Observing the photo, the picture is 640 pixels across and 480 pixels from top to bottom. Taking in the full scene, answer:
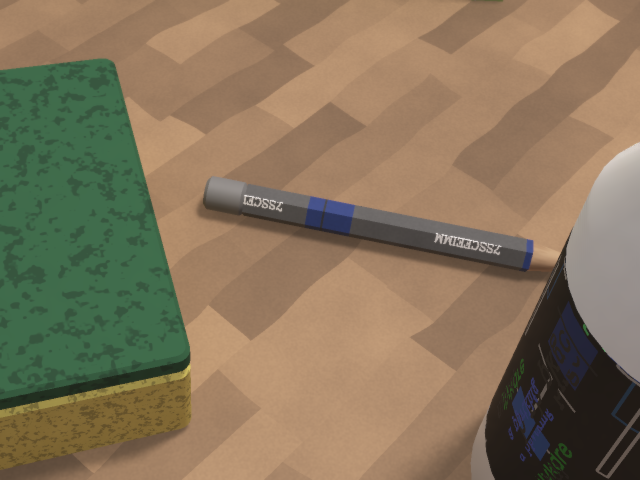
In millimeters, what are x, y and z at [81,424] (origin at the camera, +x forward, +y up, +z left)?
(203, -41, 53)

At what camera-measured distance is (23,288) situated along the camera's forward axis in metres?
0.203

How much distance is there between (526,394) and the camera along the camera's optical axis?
182 mm

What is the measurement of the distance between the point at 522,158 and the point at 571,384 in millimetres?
141

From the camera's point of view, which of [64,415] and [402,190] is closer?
[64,415]

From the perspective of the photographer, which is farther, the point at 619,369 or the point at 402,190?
the point at 402,190

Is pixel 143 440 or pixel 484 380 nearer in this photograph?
pixel 143 440

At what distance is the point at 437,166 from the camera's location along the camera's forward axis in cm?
28.8

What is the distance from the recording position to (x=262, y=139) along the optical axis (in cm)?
28.8

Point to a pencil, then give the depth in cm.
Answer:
[377, 225], 25.8 cm

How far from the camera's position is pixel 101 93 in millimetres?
247

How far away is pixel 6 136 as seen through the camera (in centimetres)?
23.3

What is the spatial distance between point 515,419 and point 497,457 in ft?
0.052

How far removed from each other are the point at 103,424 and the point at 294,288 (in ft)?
0.222

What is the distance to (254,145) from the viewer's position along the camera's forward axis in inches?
11.25

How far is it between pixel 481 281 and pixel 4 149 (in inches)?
5.24

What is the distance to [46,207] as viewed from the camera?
0.219m

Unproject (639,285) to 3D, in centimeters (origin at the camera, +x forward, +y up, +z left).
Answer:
(14.2, -0.7, -5.0)
